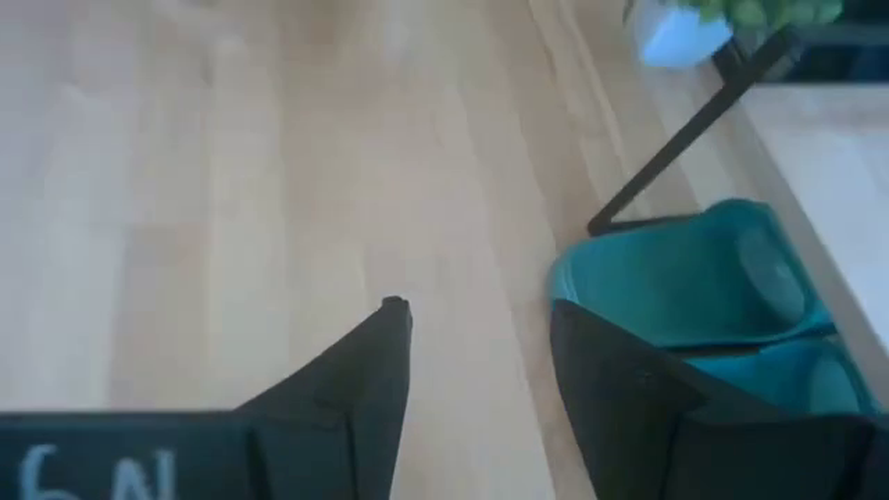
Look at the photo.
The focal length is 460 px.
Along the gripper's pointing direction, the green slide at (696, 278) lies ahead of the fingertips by 18 centimeters.
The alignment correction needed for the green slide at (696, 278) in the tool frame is 16 centimeters to the right and 7 centimeters down.
